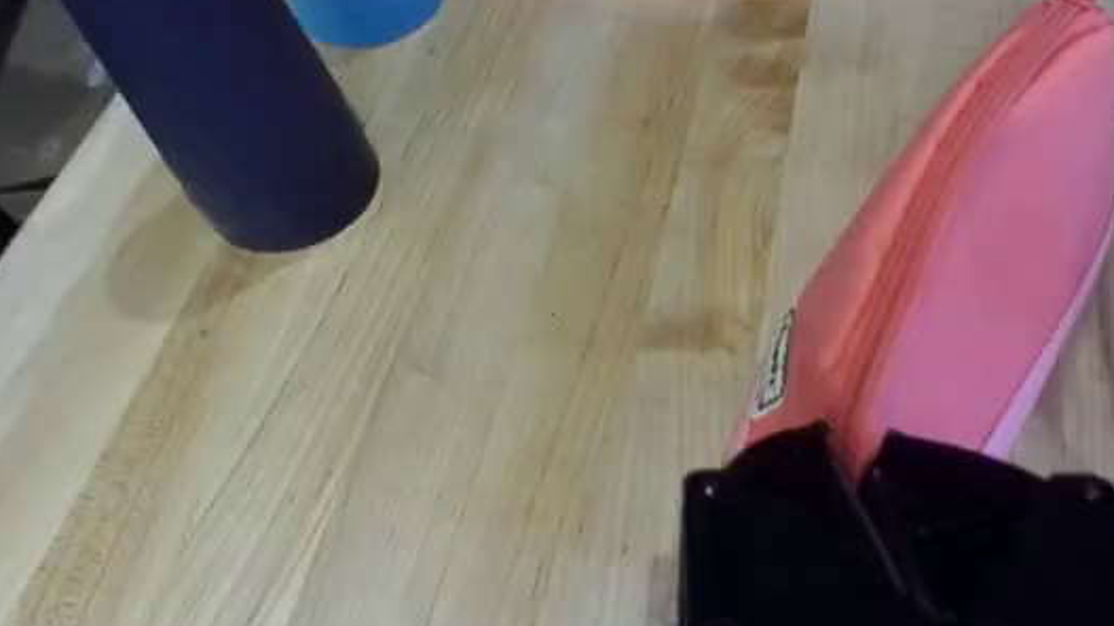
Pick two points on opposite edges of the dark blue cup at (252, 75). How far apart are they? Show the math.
True size ≈ 6.7 cm
Endpoints: (152, 141), (308, 40)
Size in pixels = √((308 − 152)² + (141 − 40)²) = 186 px
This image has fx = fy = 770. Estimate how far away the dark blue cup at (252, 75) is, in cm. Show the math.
Distance from the camera = focal length × true size ÷ size in pixels = 770 × 6.7 ÷ 186 = 27.7 cm
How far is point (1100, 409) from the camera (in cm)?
28.6
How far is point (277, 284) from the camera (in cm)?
31.4
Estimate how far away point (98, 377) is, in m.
0.295
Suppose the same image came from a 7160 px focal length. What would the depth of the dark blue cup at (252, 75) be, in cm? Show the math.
Distance from the camera = focal length × true size ÷ size in pixels = 7160 × 6.7 ÷ 186 = 257.9 cm
